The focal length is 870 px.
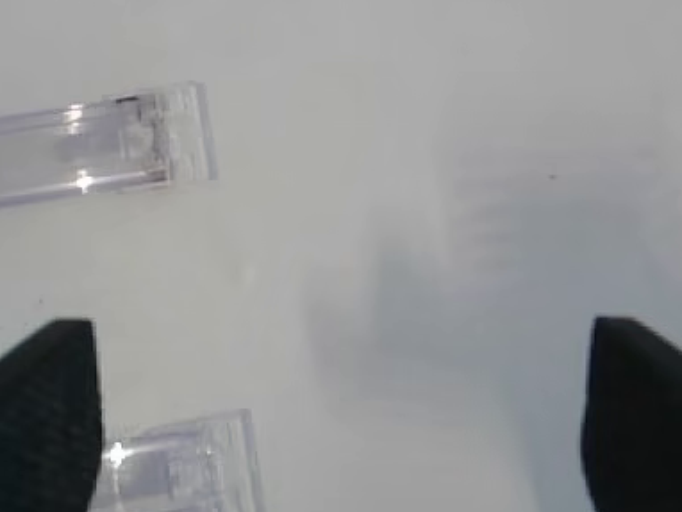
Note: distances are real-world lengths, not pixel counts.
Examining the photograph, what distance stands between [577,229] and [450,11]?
0.10m

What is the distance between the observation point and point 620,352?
10.9 centimetres

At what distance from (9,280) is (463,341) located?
0.563 ft

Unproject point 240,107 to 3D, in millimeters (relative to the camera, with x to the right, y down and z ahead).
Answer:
(-39, -57, 334)

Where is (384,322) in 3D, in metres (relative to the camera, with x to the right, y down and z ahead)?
(0.017, 0.025, 0.331)

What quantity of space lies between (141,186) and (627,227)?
18.7 cm

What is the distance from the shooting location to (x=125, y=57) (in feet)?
1.10

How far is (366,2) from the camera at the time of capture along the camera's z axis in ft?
1.11

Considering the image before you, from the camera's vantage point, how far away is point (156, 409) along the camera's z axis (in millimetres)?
328

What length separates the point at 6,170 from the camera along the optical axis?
331 millimetres

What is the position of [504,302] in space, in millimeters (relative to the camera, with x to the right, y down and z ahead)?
(62, 17, 332)

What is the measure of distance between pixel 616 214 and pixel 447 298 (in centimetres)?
7.3

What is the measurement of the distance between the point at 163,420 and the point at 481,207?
0.14 metres

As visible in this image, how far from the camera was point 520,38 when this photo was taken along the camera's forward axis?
33.8 centimetres

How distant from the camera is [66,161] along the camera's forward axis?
0.33m

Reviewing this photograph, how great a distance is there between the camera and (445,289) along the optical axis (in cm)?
33.2

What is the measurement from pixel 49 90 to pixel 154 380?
0.12 meters

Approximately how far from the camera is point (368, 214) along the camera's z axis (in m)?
0.33
